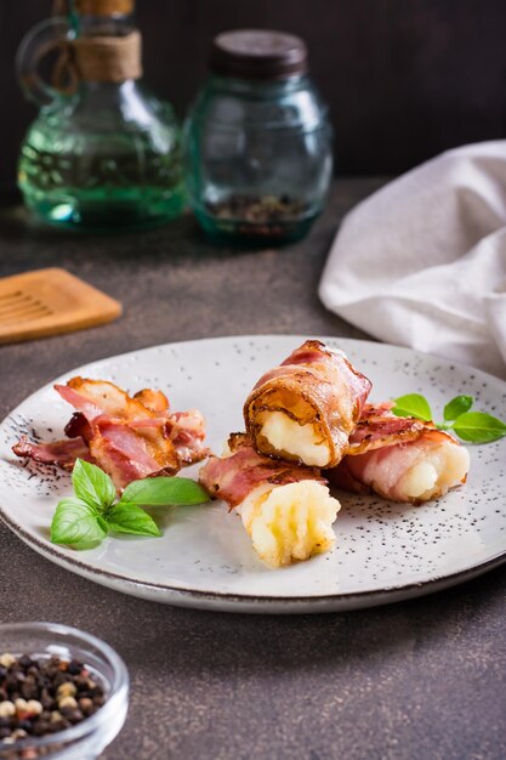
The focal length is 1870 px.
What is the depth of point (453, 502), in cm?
86.5
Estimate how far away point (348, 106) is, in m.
1.369
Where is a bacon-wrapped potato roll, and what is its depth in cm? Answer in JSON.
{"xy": [273, 503], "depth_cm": 80.9}
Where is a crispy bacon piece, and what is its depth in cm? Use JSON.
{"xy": [123, 432], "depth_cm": 88.3}
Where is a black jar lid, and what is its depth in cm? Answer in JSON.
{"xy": [257, 55], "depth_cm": 115.8}
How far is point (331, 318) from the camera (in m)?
1.106
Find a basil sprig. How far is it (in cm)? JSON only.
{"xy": [111, 512], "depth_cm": 83.1}
